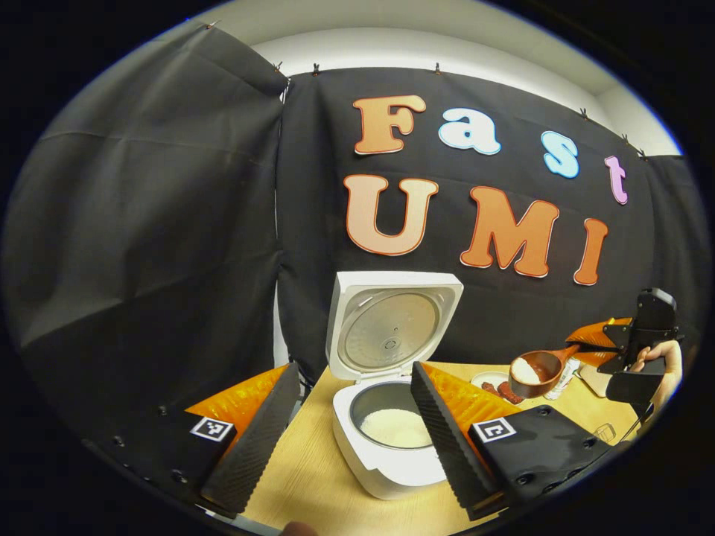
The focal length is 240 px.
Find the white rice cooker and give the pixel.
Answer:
(392, 476)

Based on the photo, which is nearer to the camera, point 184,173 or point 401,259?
point 184,173

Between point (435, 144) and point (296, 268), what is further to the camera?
point (296, 268)

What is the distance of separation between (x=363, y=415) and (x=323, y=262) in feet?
2.084

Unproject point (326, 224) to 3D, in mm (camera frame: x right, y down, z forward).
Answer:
(-114, -183, 859)

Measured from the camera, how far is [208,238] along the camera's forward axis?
0.562 meters

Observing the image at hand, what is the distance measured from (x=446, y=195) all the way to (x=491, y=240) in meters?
0.231

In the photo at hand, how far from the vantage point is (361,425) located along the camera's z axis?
1.270 ft

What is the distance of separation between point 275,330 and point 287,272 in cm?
30.9

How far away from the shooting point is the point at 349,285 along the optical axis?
1.018ft

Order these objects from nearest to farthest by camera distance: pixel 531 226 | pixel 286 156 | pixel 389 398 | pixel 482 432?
1. pixel 482 432
2. pixel 389 398
3. pixel 531 226
4. pixel 286 156

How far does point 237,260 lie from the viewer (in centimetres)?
68.5

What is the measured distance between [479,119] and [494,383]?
3.373 feet

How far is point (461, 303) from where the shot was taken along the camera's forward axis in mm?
776

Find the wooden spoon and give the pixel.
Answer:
(542, 368)

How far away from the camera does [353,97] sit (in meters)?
0.691

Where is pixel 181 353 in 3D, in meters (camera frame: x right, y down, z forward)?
(-0.475, 0.259, 0.470)

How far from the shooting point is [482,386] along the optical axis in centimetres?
57.1

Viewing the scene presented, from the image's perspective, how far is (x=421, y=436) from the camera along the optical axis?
35.3cm
